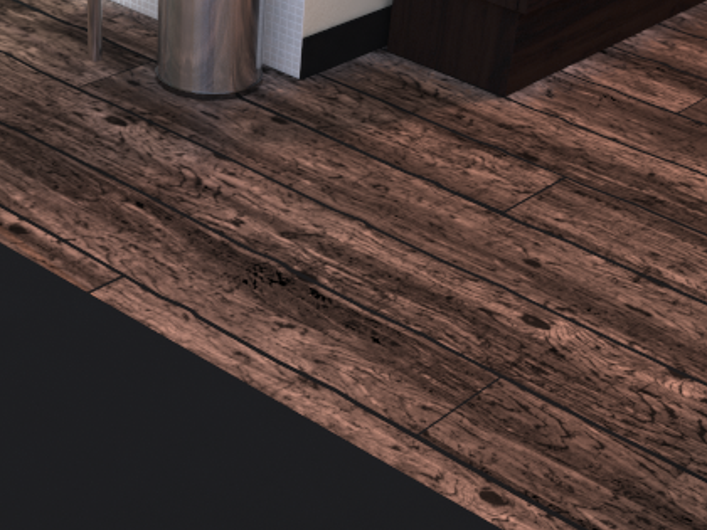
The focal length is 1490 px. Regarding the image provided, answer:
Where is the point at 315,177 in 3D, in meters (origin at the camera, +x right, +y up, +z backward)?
(-0.07, 0.16, -2.77)

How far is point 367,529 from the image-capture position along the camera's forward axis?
0.79m

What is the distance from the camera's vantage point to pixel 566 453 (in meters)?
2.13

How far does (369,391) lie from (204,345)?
27cm

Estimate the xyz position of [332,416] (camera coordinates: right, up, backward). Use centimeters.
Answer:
(-3, -22, -216)

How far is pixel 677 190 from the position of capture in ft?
9.27

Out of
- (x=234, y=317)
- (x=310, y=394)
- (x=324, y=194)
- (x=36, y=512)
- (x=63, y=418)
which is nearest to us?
(x=36, y=512)

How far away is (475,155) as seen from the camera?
114 inches

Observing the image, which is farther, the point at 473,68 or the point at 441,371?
the point at 473,68

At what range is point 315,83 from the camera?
3.12 meters

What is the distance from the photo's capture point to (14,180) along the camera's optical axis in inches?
105

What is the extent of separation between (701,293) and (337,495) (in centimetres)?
181

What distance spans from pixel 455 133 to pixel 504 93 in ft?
0.73

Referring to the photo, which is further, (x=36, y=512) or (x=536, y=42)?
(x=536, y=42)

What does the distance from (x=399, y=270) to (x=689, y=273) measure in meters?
0.50

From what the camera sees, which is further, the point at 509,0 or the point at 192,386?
the point at 509,0

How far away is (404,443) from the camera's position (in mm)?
2119

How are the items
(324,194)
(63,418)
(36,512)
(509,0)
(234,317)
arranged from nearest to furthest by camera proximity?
(36,512) < (63,418) < (234,317) < (324,194) < (509,0)

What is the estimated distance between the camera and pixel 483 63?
3.13 meters

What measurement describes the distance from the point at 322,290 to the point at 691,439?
64 cm

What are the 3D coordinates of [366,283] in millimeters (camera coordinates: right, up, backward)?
(21, -30, -2467)

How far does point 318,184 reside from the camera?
275 centimetres

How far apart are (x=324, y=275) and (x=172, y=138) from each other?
0.55 metres
